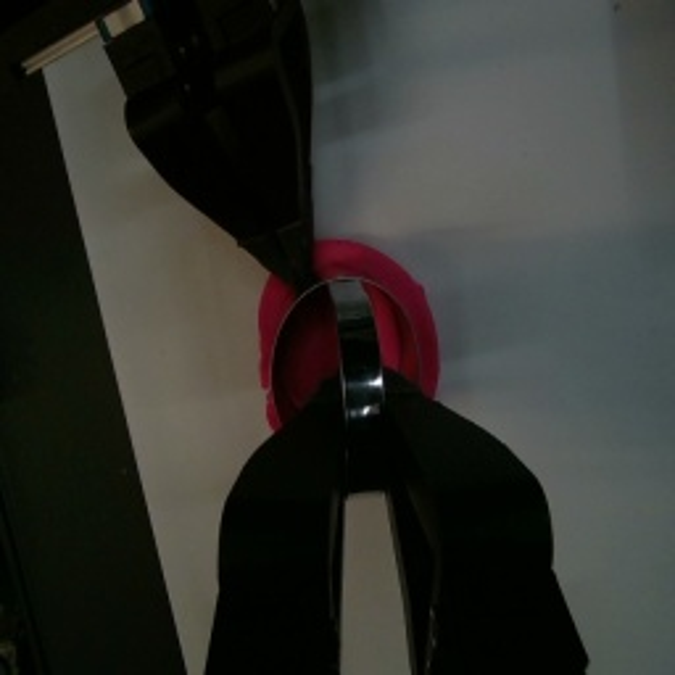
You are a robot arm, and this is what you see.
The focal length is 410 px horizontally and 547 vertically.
Report the depth value at the point at (175,359). Tell me briefly.
The depth is 0.218 m.
Estimate the real-world distance between the point at (528,175) and the point at (54,568). Tell me briefly.
My estimate is 0.313 m.
Estimate the camera's range to the point at (528,175). Tell me briefly.
I'd say 0.177 m.
Report the point-to-point distance between the point at (655,251) and the point at (90,64). Tell me briefly.
It's about 0.276 m.
Which has the lower depth value, the point at (655,251) or the point at (230,552)? Tell me briefly.
It looks like the point at (230,552) is nearer.
